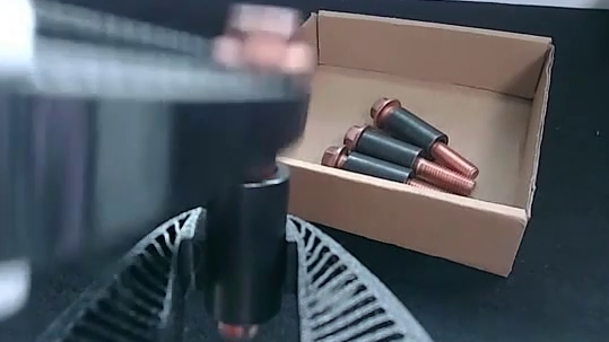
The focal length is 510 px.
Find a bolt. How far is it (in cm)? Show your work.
Position in the image: (368, 141)
Edge pixels: (346, 132), (474, 186)
Size in the image = √((474 − 346)² + (186 − 132)²) = 139 px
Actual size ≈ 7.8 cm
Depth = focal length × actual size ÷ size in the image = 510 × 7.8 ÷ 139 = 28.6 cm
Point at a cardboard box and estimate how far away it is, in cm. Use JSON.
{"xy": [477, 82], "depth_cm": 35.6}
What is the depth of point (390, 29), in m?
0.362
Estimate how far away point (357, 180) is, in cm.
25.0
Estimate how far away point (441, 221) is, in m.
0.243
